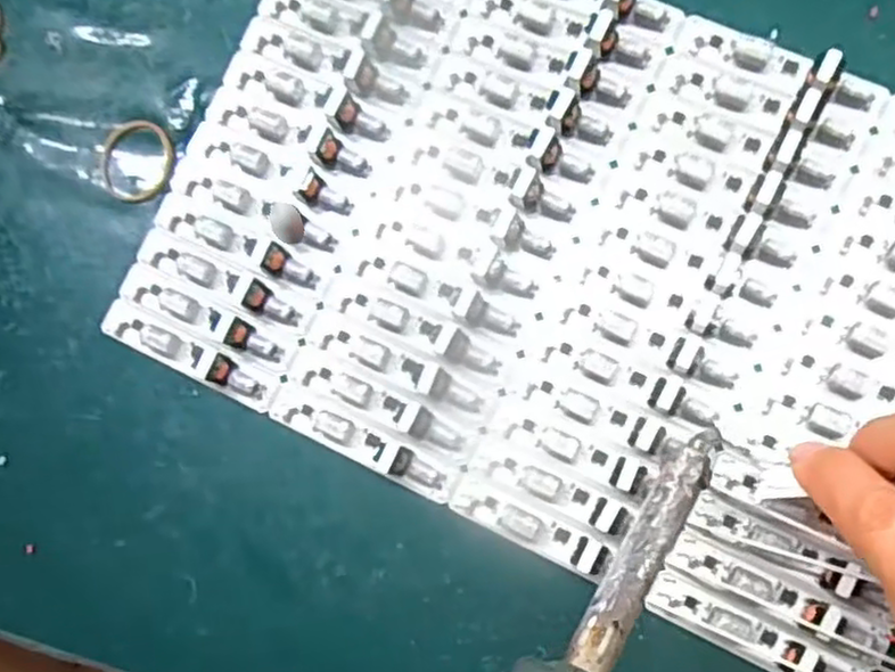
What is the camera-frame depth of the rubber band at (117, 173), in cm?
30.6
